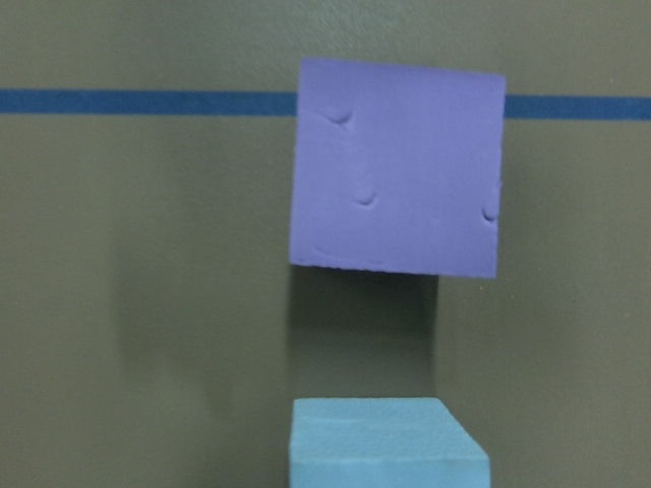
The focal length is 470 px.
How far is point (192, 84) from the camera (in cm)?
19.4
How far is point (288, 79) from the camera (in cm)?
19.5
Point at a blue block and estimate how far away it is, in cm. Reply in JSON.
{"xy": [360, 442], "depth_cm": 14.7}
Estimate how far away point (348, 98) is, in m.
0.14
